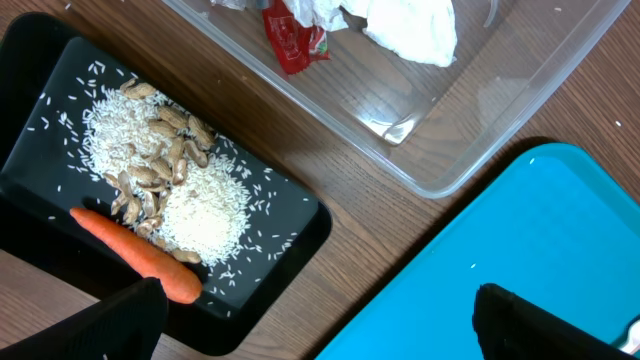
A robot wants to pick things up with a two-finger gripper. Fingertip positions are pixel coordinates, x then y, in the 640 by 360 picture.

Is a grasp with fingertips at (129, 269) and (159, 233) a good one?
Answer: Yes

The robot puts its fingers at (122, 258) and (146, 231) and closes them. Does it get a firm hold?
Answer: Yes

